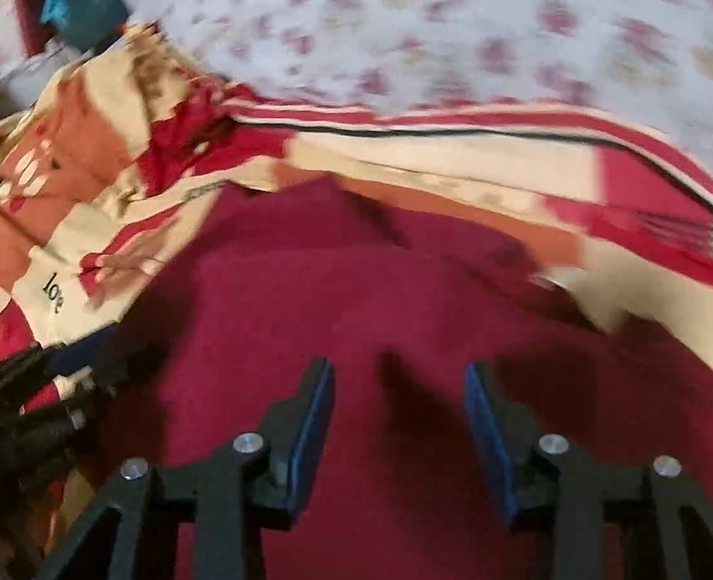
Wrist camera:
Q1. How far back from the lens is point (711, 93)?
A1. 156 millimetres

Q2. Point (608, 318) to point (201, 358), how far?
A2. 207 millimetres

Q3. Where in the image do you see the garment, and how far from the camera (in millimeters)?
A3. (413, 501), 127 millimetres

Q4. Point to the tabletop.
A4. No tabletop visible

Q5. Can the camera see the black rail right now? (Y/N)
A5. N

